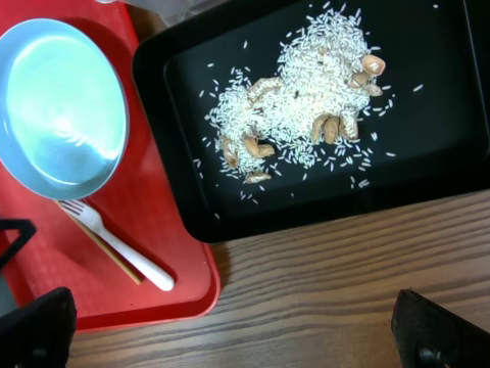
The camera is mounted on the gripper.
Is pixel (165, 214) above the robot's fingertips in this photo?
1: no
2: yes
2
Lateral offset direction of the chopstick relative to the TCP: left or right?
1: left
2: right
1
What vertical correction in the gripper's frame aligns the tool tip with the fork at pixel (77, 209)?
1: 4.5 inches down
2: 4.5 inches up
1
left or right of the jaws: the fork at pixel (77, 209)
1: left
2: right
1
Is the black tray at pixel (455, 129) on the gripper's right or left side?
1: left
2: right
2
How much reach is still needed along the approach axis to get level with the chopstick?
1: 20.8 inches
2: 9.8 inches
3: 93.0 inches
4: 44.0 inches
2
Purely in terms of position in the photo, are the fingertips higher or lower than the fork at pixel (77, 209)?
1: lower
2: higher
1
